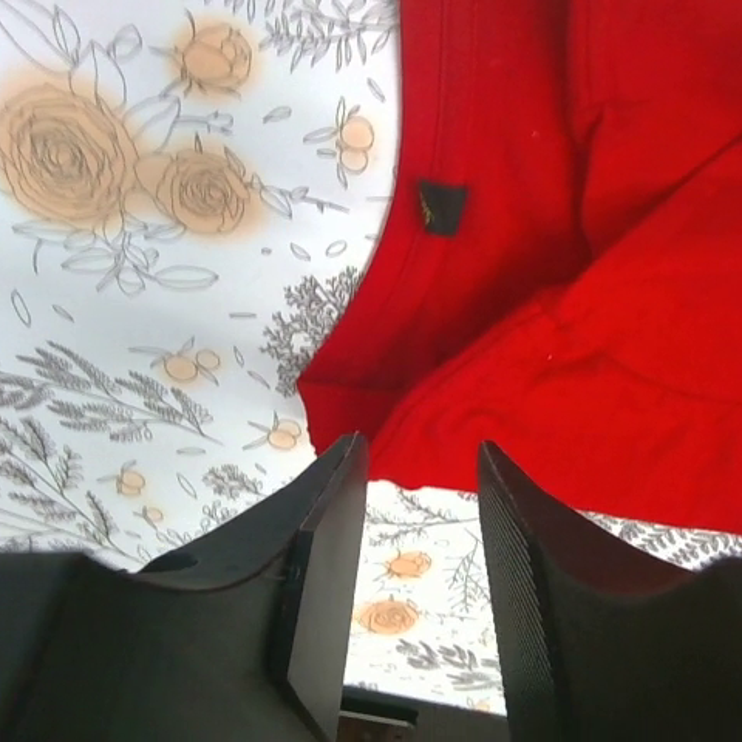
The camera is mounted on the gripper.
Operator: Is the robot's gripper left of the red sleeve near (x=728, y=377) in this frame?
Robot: yes
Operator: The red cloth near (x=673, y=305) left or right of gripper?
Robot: right
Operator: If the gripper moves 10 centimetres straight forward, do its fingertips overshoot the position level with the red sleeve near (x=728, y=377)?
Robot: yes
